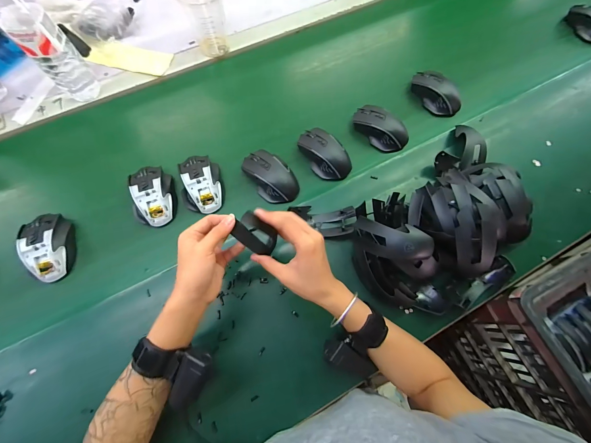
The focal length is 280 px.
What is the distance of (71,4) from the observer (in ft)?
2.073

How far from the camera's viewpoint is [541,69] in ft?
2.206

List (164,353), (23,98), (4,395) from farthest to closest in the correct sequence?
(23,98), (4,395), (164,353)

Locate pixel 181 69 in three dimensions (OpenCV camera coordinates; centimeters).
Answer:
(-25.1, -33.5, 61.6)

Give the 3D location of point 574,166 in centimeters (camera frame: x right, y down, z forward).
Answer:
(55.1, -10.9, 54.9)

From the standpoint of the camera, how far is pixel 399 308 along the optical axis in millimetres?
455

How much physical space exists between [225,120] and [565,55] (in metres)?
0.839

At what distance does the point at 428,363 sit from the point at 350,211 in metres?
0.250

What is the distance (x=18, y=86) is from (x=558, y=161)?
1.119 metres

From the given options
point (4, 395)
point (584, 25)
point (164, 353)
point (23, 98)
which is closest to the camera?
point (164, 353)

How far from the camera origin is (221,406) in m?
0.407

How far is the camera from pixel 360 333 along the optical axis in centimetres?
37.1

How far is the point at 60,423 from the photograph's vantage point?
0.398m

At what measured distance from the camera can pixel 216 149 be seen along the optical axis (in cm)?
72.2

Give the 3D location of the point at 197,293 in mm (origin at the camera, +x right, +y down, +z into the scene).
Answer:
(-115, 85, 327)

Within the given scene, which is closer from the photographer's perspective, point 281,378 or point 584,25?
point 281,378

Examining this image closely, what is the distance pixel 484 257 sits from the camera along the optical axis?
16.06 inches

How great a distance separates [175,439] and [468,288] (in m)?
0.495

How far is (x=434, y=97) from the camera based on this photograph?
22.87 inches

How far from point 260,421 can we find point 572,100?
34.80 inches

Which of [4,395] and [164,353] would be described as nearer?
[164,353]

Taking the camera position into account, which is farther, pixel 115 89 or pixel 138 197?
pixel 115 89

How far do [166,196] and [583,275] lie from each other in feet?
3.052
